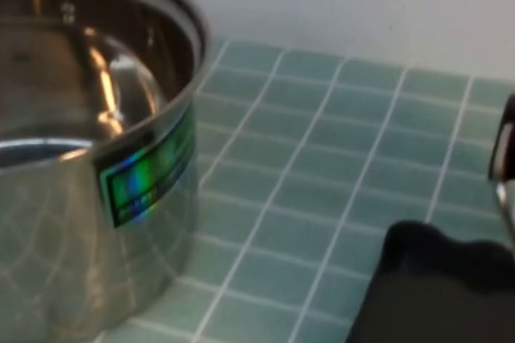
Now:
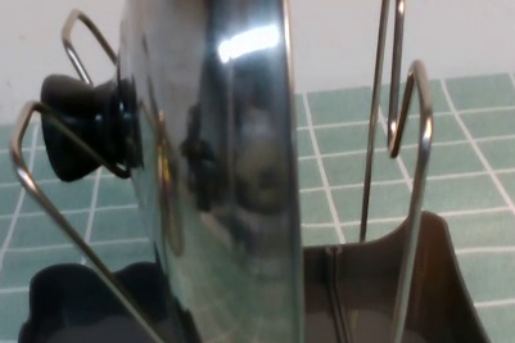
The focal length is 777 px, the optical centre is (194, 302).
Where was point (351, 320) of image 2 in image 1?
out of view
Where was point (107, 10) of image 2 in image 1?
out of view
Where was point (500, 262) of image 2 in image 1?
out of view
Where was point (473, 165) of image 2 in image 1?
out of view
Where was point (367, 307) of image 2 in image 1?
out of view
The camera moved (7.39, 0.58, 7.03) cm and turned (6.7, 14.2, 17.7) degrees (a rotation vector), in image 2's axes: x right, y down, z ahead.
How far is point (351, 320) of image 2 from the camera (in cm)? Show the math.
In image 1: out of view, so can't triangulate
Depth ≈ 40.4 cm
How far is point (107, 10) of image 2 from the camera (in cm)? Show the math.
In image 1: out of view, so can't triangulate
Depth ≈ 55.9 cm
